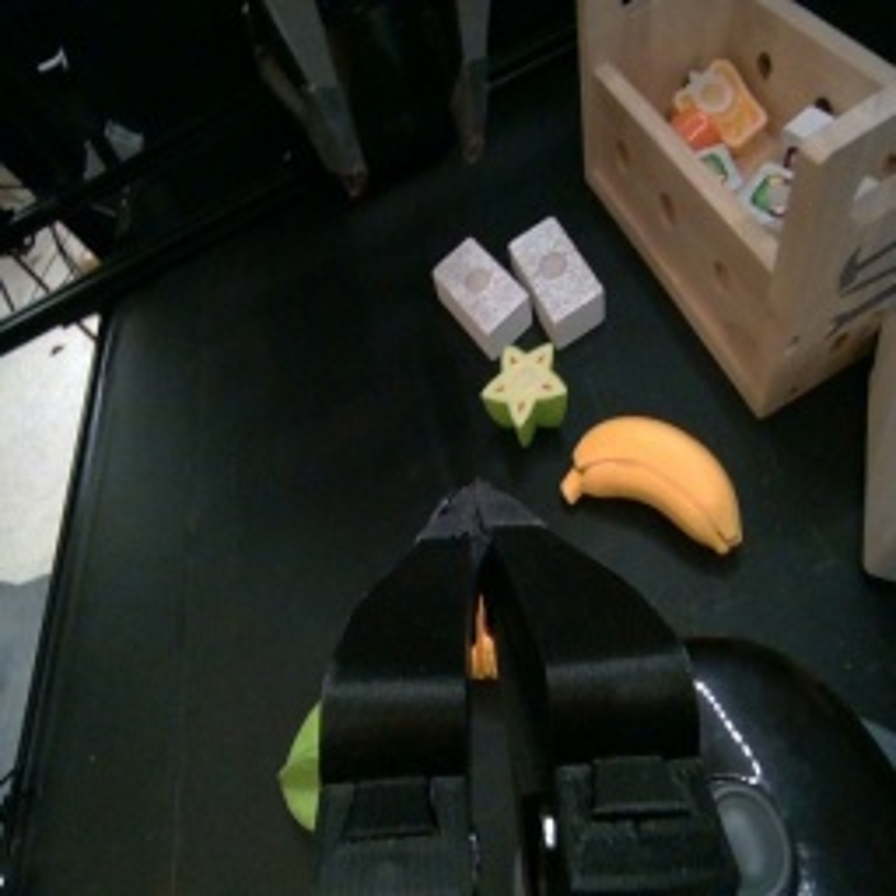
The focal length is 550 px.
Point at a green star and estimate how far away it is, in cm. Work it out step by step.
Pixel: (530, 386)
Opposite edges: (481, 400), (564, 392)
Apparent size = sqrt((564 - 481)^2 + (400 - 392)^2) = 83 px
True size: about 4.9 cm
Depth = focal length * true size / apparent size = 550 * 4.9 / 83 = 32.5 cm
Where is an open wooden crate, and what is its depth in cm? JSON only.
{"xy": [754, 176], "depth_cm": 33.9}
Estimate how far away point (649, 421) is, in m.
0.294
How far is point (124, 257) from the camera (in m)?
0.545
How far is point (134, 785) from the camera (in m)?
0.313
